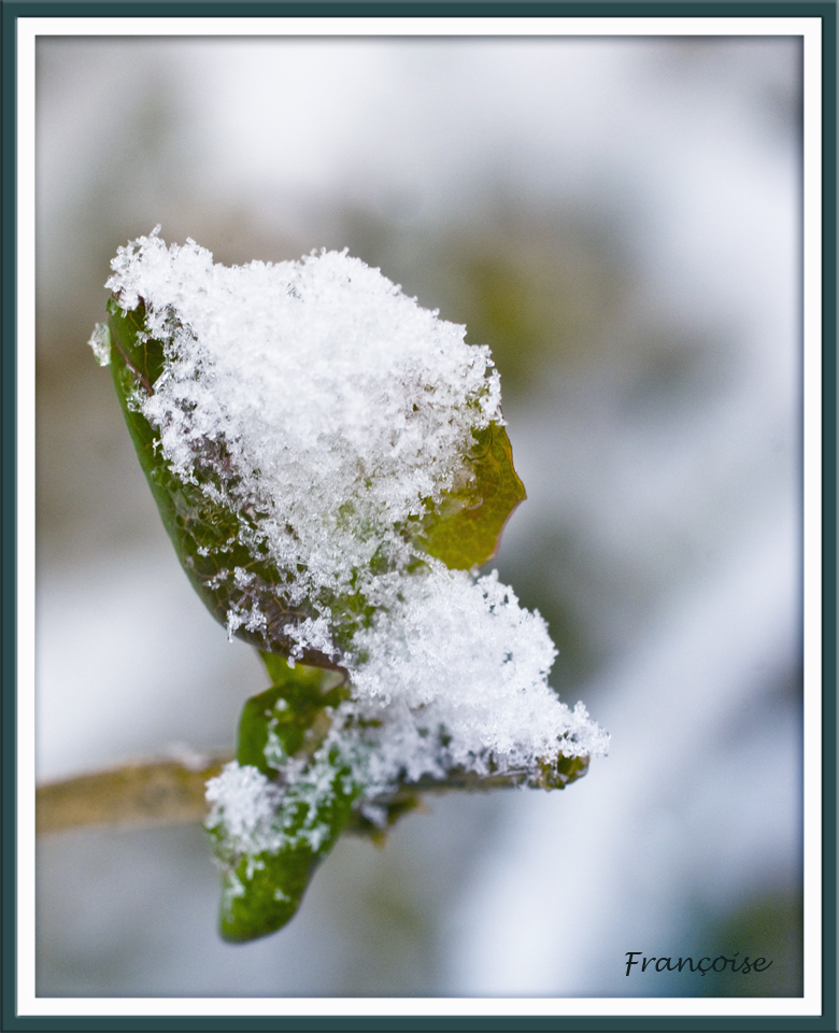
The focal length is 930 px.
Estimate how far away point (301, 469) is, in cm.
4.5
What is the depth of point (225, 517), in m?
0.045
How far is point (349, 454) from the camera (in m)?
0.044
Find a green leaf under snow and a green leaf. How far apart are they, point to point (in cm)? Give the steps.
Green leaf under snow: pixel (475, 505), depth ≈ 4.4 cm
Green leaf: pixel (195, 511), depth ≈ 4.5 cm
Difference across the image ≈ 1.4 cm
Depth difference = 4.5 - 4.4 = 0.1 cm
Total distance = √(difference across the image² + depth difference²) = √(1.4² + 0.1²) = 1.4 cm
